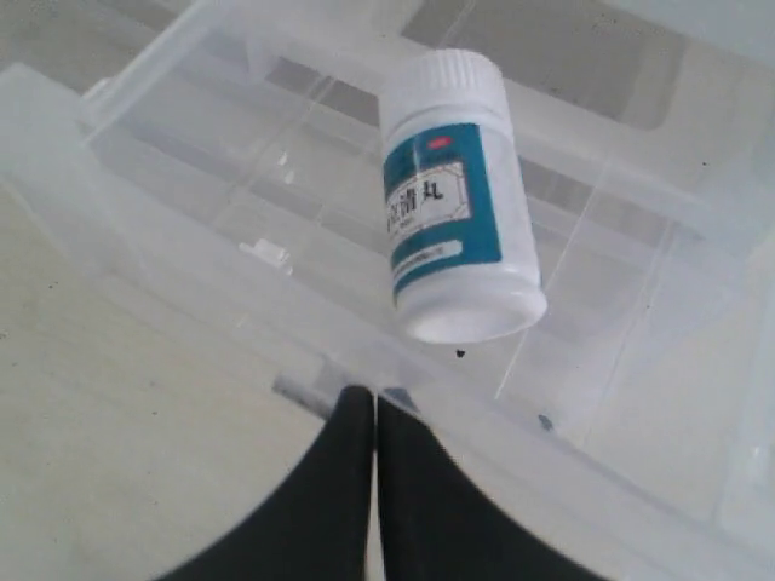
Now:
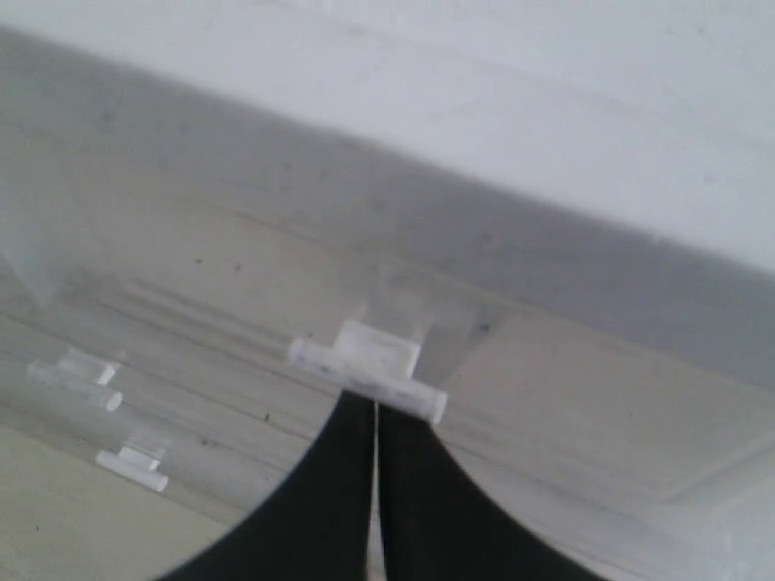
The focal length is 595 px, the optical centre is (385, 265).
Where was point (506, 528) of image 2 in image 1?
on the gripper
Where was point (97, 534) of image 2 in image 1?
[215, 332]
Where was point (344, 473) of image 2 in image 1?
on the gripper
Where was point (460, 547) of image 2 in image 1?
on the gripper
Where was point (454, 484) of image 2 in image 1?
on the gripper
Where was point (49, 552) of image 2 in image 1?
[177, 341]
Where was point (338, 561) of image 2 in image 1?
on the gripper
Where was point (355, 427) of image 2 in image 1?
on the gripper
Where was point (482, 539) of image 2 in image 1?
on the gripper
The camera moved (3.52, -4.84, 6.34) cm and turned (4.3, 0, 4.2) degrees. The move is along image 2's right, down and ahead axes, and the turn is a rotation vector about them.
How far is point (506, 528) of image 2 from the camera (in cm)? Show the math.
Same point in image 1: it moves with the camera, so can't triangulate
Estimated depth ~ 7.1 cm
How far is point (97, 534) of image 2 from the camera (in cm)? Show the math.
Same point in image 1: (215, 332)
Lens distortion: small
Corrected for the turn = (215, 332) rotated by (-4.3, 0, -4.2) degrees = (220, 390)
Disparity in y = 390 - 534 = -144 px
Pixels from centre = 390 - 265 = 125 px
Depth = (focal length * move down - pixels from centre * move ahead) / disparity = (595 * (-4.84) - 125 * 6.34) / (-144) = (-2879.8 - 792.5) / (-144) = -3672.3 / (-144) = 25.5 cm
